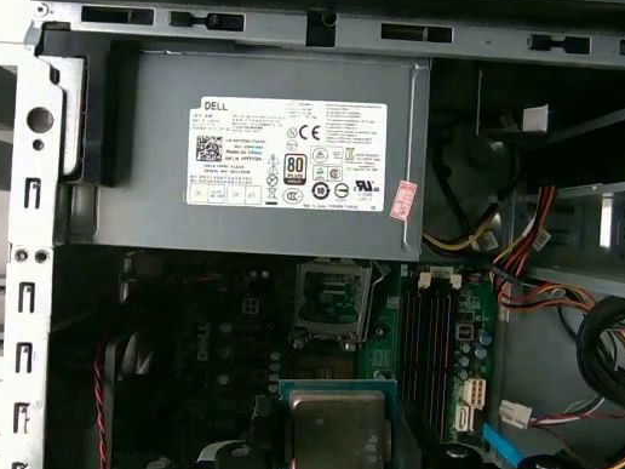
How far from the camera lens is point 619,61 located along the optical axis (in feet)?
0.600

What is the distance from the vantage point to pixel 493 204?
287mm

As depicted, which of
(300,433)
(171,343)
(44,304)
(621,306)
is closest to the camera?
(300,433)

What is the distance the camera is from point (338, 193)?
0.190 meters

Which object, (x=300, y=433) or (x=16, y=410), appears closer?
(x=300, y=433)

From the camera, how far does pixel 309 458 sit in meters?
0.149

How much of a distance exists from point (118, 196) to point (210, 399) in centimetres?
19.3

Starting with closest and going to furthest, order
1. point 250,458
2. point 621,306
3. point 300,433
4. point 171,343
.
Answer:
point 250,458
point 300,433
point 621,306
point 171,343

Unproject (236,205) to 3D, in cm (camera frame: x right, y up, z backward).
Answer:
(-3.0, 1.1, -18.8)

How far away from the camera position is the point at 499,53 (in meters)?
0.181

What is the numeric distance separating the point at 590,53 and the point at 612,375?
217 mm

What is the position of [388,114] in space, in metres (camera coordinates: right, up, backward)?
(0.030, 0.047, -0.190)

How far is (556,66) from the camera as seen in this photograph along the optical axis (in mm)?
189

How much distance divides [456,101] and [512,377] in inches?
8.04

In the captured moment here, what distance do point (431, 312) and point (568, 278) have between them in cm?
9.1

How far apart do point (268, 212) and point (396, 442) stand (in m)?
0.095

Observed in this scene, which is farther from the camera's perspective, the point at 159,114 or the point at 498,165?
the point at 498,165

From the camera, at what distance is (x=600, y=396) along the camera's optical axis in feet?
1.044

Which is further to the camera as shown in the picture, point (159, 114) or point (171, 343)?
point (171, 343)

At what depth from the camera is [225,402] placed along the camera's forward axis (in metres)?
0.330

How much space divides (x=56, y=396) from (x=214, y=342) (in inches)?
6.07

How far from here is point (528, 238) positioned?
294 mm

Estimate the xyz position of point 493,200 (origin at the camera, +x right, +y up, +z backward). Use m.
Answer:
(0.109, 0.020, -0.288)
